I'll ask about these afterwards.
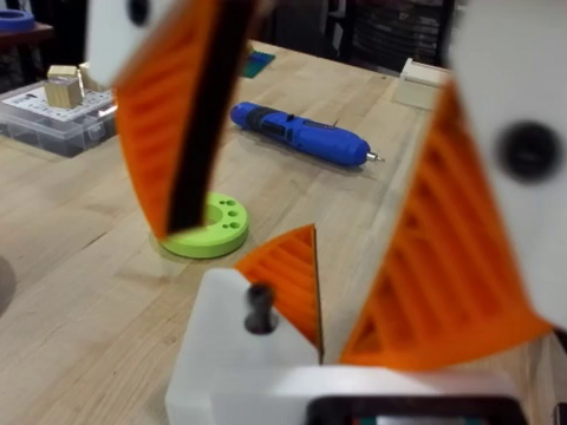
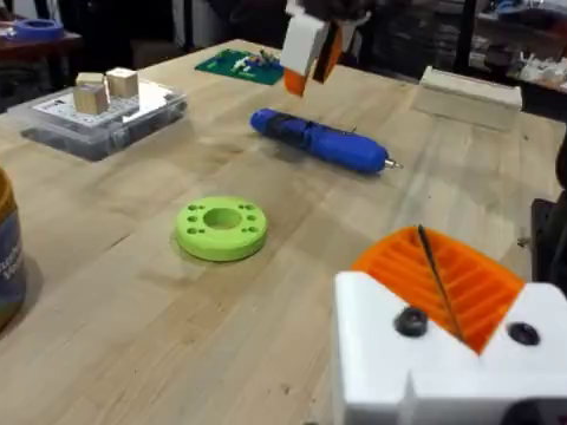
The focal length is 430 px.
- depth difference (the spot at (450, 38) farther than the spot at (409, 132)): 1162 millimeters
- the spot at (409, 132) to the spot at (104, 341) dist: 561 millimeters
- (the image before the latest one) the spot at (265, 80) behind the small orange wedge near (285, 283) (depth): 636 millimeters
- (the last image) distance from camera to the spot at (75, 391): 292 millimeters
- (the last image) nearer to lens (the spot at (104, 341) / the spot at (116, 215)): the spot at (104, 341)
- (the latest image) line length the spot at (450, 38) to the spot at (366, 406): 2089 millimeters
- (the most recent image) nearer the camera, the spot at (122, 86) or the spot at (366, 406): the spot at (366, 406)
